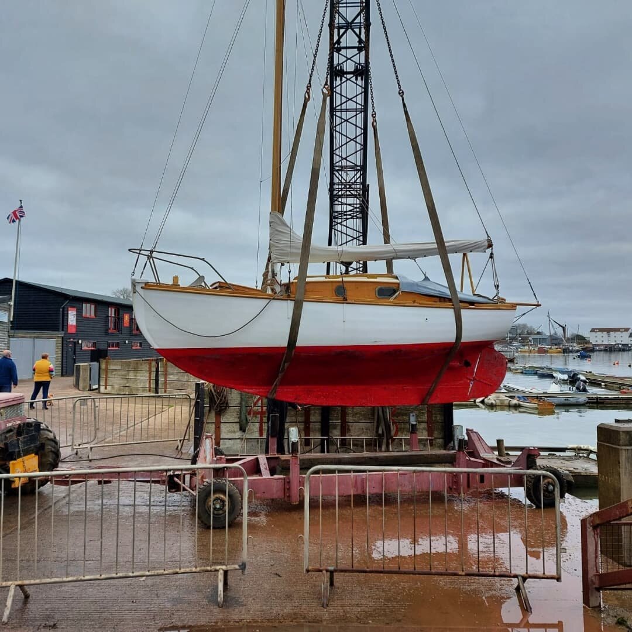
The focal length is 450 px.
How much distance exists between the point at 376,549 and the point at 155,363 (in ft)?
44.4

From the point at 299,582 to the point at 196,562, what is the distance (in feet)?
2.85

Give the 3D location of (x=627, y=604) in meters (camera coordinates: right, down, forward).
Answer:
(2.41, 2.24, 3.52)

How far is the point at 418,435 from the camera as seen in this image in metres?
8.24

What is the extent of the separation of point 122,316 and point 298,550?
28982 millimetres

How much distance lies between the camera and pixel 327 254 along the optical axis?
8.07m

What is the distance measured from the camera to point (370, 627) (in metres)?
3.14

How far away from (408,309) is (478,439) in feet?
7.20

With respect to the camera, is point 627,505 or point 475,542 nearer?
point 627,505

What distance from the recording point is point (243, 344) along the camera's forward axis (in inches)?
261

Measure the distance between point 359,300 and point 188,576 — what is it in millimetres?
4233

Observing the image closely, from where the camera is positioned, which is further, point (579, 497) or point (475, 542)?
point (579, 497)

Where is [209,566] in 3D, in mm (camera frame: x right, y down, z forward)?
(-858, 2009, 3648)

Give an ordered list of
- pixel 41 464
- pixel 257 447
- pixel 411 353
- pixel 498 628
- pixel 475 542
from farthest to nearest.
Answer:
pixel 257 447
pixel 411 353
pixel 41 464
pixel 475 542
pixel 498 628

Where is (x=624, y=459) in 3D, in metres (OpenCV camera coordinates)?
(3.12, 1.45, 4.60)

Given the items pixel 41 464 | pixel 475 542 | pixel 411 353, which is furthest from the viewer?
pixel 411 353

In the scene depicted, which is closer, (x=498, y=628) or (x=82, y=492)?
(x=498, y=628)

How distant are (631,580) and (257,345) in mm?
4830

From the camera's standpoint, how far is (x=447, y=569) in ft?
13.0

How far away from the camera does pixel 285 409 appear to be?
317 inches

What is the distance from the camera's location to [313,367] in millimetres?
6961

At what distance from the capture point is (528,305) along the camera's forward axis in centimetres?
817

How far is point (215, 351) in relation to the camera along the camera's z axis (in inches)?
262
